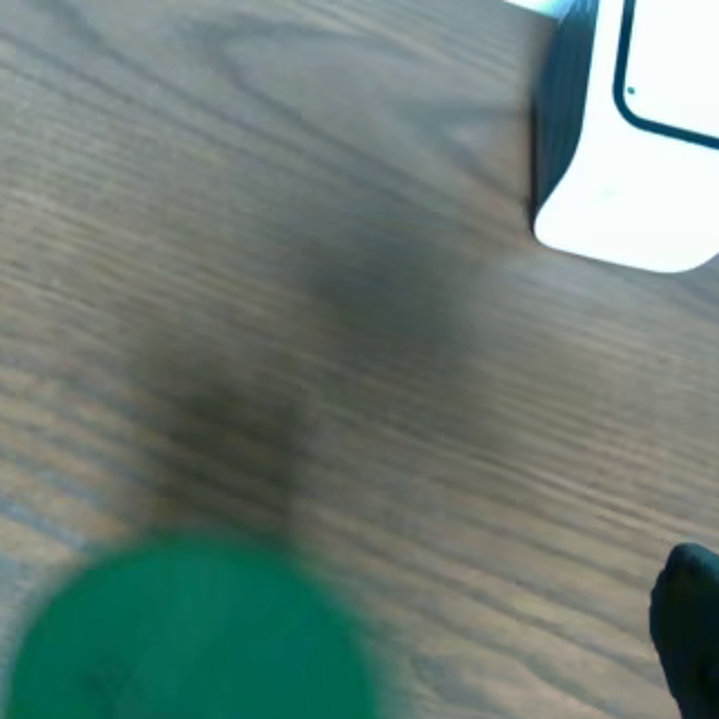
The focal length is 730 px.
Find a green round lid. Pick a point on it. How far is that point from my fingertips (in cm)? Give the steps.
Where the fingertips would meet: pixel (300, 586), depth ≈ 9.5 cm
Green round lid: pixel (190, 637), depth ≈ 24.1 cm
Ahead = object depth - fingertip depth = 24.1 - 9.5 = 14.6 cm
Right of the fingertips ≈ -3.8 cm
Down from the fingertips ≈ 6.9 cm
Total distance = sqrt(ahead^2 + right^2 + down^2) = sqrt(14.6^2 + (-3.8)^2 + 6.9^2) = 16.6 cm
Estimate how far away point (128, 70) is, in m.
0.324
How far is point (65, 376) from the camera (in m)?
0.265
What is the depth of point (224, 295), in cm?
29.2
